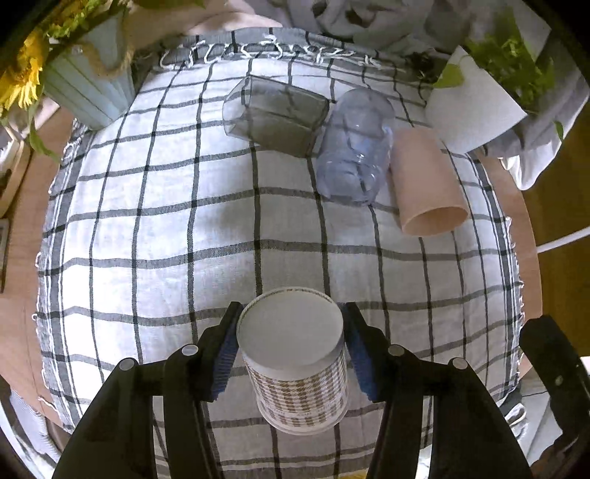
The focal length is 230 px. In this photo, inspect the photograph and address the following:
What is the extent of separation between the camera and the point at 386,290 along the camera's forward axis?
205mm

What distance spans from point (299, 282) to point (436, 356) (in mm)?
181

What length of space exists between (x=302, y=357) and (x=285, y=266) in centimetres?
11.0

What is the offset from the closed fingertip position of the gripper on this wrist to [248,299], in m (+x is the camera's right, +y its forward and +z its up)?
(-0.039, 0.050, -0.007)

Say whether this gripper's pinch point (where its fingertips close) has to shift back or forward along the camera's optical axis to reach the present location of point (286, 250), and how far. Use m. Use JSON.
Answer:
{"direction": "forward", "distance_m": 0.065}

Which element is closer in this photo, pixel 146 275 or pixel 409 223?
pixel 146 275

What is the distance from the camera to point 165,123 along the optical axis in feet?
0.667

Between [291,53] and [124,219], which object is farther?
[291,53]

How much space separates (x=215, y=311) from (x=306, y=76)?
0.321 metres

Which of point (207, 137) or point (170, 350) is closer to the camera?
point (170, 350)

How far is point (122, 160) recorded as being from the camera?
0.185m

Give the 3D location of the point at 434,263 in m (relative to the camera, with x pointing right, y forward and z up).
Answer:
(0.157, 0.224, -0.018)

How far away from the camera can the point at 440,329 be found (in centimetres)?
20.6

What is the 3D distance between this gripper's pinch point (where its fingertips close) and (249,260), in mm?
74

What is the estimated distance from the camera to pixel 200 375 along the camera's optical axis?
0.215 ft

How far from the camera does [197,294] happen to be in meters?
0.173

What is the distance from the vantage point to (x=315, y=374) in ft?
0.286

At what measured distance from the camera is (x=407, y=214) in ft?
0.688

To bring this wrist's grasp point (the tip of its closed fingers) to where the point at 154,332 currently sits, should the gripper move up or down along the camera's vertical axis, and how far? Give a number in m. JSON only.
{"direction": "down", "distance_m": 0.038}

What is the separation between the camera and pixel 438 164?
19.5 cm

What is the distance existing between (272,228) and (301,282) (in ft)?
0.176

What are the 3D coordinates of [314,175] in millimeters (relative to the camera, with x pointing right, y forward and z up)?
(18, 218, 73)

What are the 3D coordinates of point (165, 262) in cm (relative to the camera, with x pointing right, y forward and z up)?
(-11.4, 17.3, -1.3)

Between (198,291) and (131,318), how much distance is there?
0.240ft

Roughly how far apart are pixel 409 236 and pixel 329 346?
18.2 cm
